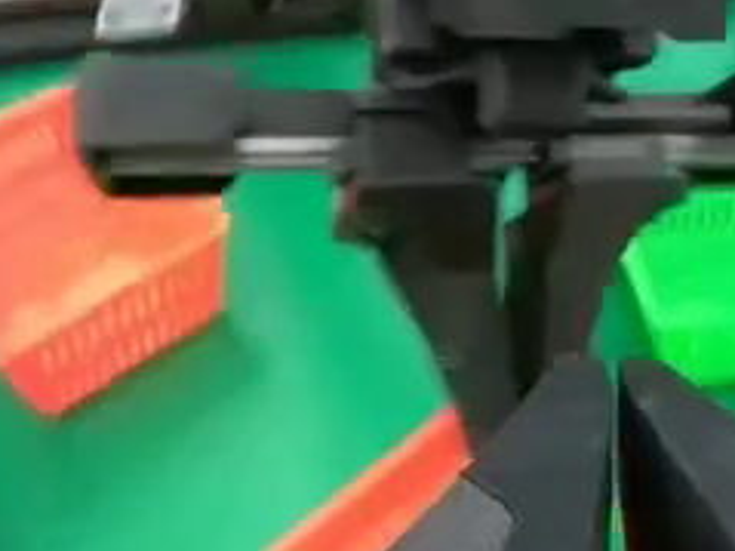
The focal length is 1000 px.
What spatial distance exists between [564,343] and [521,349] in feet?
0.04

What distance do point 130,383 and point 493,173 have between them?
11.47 inches

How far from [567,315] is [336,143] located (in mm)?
66

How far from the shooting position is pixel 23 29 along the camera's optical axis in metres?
0.68

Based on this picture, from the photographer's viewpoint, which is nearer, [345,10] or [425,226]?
[425,226]

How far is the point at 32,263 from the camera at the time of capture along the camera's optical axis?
1.748 feet

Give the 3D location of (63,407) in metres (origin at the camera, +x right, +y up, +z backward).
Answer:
(-0.130, -0.057, -0.460)

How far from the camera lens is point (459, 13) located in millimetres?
172

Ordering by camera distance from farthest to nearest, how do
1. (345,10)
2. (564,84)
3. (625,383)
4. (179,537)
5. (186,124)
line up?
(345,10) > (179,537) > (186,124) > (564,84) > (625,383)

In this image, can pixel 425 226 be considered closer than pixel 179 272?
Yes

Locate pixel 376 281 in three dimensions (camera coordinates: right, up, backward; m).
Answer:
(0.006, -0.003, -0.496)

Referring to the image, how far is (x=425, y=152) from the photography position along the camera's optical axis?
211mm

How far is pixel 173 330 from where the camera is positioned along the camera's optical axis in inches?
18.65

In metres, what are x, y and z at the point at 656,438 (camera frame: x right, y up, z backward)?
(0.024, -0.013, -0.080)

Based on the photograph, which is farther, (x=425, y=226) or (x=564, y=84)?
(x=425, y=226)

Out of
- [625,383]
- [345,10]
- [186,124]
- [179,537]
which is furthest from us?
[345,10]

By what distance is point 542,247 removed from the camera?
224mm

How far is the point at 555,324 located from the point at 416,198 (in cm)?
4.7

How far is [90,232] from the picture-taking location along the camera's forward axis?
54.5cm

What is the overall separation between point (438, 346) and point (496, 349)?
1.4 cm

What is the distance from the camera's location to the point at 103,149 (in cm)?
20.6

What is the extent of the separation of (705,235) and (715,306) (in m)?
0.04

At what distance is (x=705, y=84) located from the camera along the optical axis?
1.937 feet
